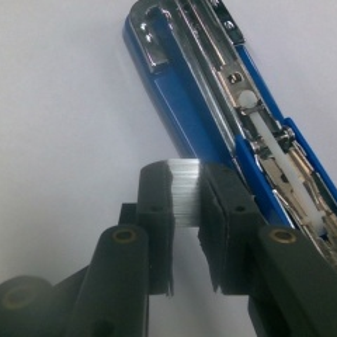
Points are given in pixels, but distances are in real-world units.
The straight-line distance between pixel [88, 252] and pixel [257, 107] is 0.09 metres.
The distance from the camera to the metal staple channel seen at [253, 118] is 0.12 metres.
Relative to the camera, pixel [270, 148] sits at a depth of 0.12 metres.
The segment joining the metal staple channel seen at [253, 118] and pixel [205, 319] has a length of 0.08 metres.
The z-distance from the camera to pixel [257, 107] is 0.13 metres.
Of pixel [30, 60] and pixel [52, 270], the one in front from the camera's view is pixel [52, 270].
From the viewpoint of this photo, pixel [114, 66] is 0.17 metres away.
